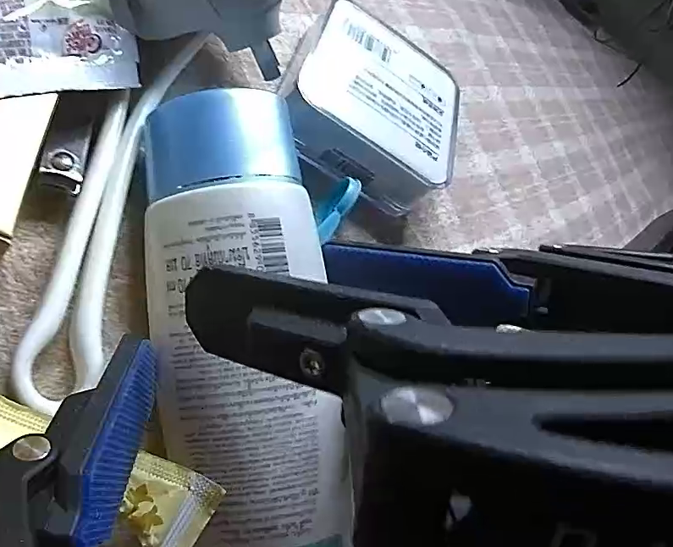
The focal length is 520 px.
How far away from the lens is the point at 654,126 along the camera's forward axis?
0.485 metres

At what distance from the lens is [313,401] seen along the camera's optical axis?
0.375 feet

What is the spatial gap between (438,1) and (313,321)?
0.255 metres

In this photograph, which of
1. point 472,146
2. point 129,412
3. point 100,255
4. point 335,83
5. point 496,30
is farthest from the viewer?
point 496,30

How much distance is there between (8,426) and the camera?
81mm

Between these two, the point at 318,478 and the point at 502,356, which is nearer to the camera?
the point at 502,356

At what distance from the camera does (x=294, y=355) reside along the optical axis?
0.091 meters

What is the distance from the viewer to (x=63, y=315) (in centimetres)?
11.6

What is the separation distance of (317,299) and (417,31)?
20.4 cm

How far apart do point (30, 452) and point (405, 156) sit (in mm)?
140

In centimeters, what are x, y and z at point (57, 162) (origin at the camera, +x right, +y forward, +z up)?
(-7.4, 12.2, 2.9)

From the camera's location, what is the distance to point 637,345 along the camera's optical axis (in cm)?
6.6

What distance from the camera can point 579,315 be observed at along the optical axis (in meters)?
0.113

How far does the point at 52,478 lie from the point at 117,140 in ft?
0.331

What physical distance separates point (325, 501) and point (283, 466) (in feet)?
0.047

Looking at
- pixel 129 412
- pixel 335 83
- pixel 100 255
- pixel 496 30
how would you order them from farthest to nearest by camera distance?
1. pixel 496 30
2. pixel 335 83
3. pixel 100 255
4. pixel 129 412

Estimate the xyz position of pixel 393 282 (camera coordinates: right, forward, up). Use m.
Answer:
(0.014, 0.130, -0.002)

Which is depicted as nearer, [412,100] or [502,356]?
[502,356]

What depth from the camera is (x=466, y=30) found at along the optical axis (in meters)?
0.277

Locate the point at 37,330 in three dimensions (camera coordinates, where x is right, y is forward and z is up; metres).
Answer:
(-0.071, 0.110, -0.016)

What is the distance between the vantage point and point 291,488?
0.365 ft

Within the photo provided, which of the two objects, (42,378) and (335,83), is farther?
(335,83)
